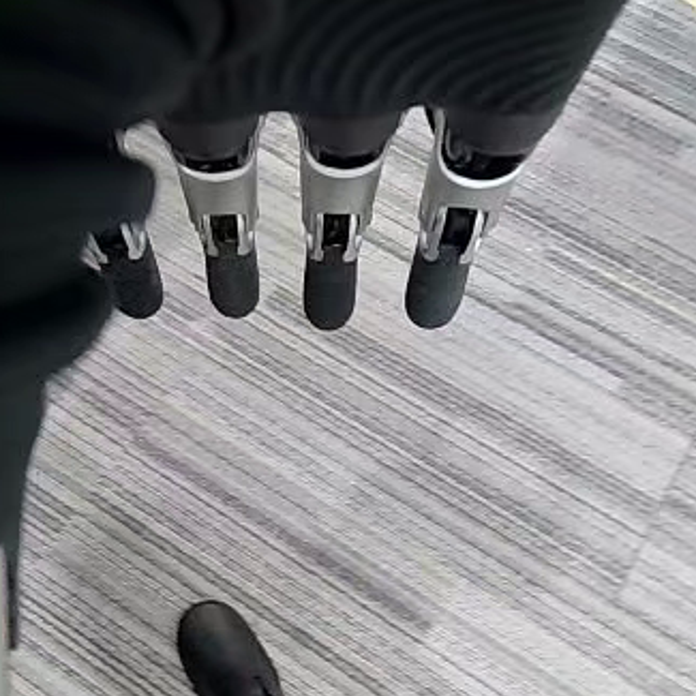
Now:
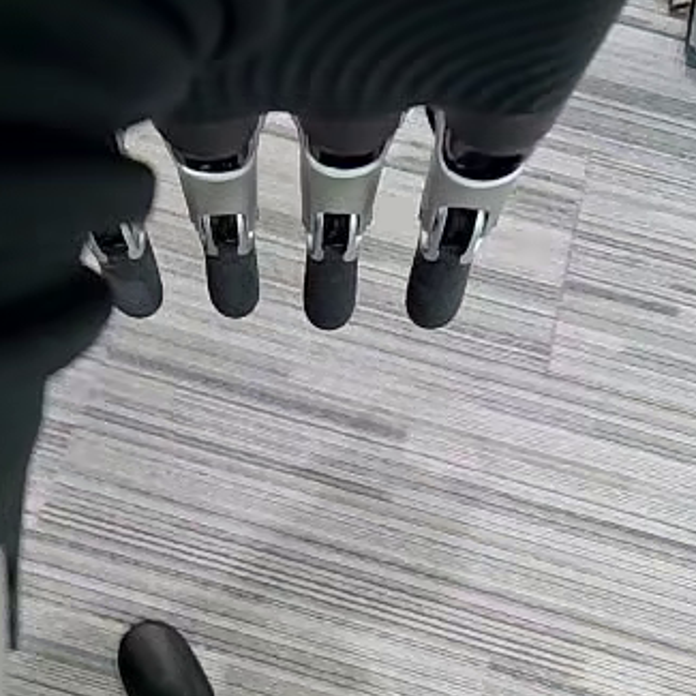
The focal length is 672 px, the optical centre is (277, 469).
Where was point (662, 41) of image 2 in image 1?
out of view
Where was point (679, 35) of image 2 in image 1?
out of view
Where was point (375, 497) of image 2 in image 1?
[371, 693]
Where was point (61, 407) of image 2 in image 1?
[63, 491]
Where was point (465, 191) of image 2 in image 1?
on the gripper
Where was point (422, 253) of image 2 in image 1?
on the gripper
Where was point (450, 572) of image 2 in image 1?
out of view
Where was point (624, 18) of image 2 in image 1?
out of view
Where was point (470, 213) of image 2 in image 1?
on the gripper
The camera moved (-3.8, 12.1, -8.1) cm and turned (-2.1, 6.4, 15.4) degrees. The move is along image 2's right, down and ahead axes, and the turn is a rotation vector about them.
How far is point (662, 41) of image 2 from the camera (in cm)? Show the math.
Same point in image 1: out of view, so can't triangulate
Estimated depth ≈ 83.1 cm
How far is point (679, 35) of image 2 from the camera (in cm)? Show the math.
Same point in image 1: out of view, so can't triangulate
Estimated depth ≈ 83.5 cm
